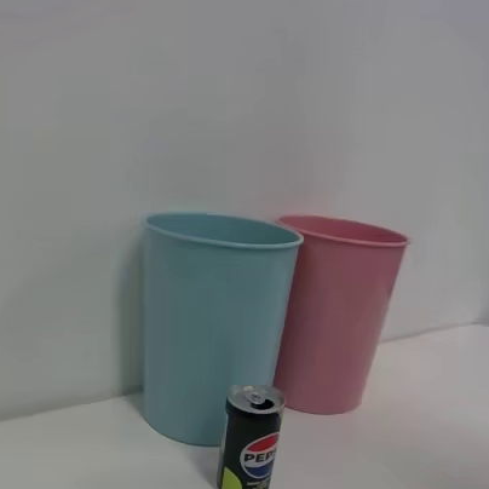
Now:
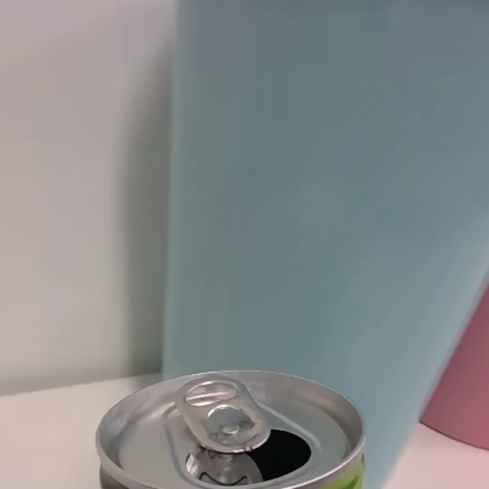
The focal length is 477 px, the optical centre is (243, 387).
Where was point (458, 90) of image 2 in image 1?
[241, 274]
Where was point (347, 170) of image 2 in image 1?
[212, 298]
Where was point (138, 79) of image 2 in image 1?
[124, 256]
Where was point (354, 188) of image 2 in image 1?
[215, 304]
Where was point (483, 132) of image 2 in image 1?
[254, 284]
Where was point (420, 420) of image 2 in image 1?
[280, 404]
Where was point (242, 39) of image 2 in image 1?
[173, 261]
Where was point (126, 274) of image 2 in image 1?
[119, 342]
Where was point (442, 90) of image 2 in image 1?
[237, 274]
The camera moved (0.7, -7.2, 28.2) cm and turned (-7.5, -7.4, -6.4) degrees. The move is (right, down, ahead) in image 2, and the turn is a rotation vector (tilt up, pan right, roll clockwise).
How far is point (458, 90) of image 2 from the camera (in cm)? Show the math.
Match in image 1: (241, 274)
Lens distortion: small
With the camera's turn undone = (241, 274) rotated by (7.5, 7.4, 6.4) degrees = (321, 208)
Disparity in x = 321 - 458 = -137 px
Pixels from centre = 321 - 243 = 78 px
Depth = (focal length * move right - pixels from centre * move ahead) / disparity = (477 * 0.7 - 78 * 28.2) / (-137) = (333.9 - 2199.6) / (-137) = -1865.7 / (-137) = 13.6 cm
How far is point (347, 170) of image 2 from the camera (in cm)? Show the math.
Match in image 1: (212, 298)
Lens distortion: small
With the camera's turn undone = (212, 298) rotated by (7.5, 7.4, 6.4) degrees = (288, 232)
Disparity in y = 232 - 170 = 62 px
Pixels from centre = 232 - 387 = -155 px
Depth = (focal length * move down - pixels from centre * move ahead) / disparity = (477 * (-7.2) - (-155) * 28.2) / 62 = (-3434.4 - (-4371)) / 62 = 936.6 / 62 = 15.1 cm
